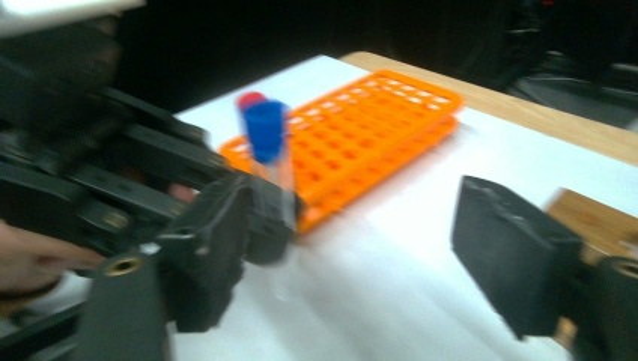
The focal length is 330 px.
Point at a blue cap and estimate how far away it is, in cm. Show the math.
Pixel: (264, 115)
Endpoints: (262, 103), (276, 158)
Apparent size = sqrt((276 - 262)^2 + (158 - 103)^2) = 57 px
Real size ≈ 2.0 cm
Distance from the camera = focal length * real size / apparent size = 330 * 2.0 / 57 = 11.6 cm
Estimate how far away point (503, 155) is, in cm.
34.1
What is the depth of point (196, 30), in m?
1.005
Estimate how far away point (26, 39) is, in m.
0.111
